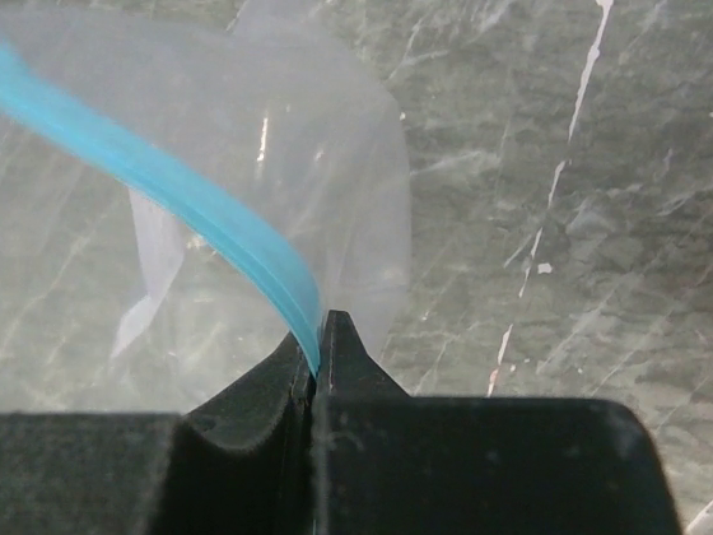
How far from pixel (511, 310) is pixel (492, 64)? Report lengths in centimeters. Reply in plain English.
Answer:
Pixel (492, 64) and pixel (511, 310) are 15cm apart.
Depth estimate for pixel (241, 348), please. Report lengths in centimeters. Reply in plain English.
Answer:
From the viewpoint of this photo, pixel (241, 348) is 38cm away.
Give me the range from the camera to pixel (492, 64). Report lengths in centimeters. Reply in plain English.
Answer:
The camera sees pixel (492, 64) at a depth of 33cm.
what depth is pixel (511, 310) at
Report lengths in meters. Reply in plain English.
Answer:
The depth of pixel (511, 310) is 0.33m.
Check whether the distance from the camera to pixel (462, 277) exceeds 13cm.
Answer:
Yes.
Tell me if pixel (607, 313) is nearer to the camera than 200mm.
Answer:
No.
